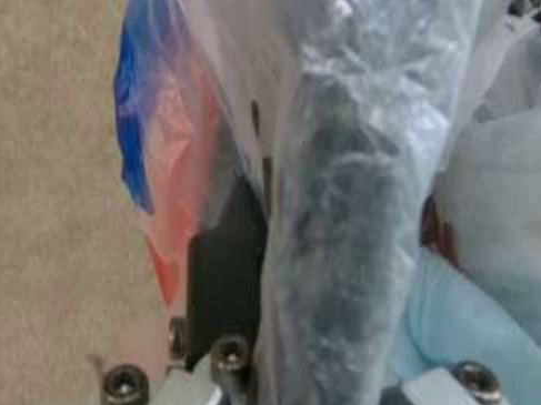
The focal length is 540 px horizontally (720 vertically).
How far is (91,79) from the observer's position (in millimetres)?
469

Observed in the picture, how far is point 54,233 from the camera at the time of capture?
43.7 cm

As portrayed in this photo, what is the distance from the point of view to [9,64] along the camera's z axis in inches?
17.68

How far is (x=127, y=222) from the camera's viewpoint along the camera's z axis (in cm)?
45.6

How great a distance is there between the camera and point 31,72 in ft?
1.488

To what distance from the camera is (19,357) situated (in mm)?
411

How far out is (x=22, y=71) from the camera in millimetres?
452

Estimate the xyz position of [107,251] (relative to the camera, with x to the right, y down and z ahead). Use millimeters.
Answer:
(-139, 31, 447)

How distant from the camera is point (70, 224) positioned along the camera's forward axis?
1.449ft

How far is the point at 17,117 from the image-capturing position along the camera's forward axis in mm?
444
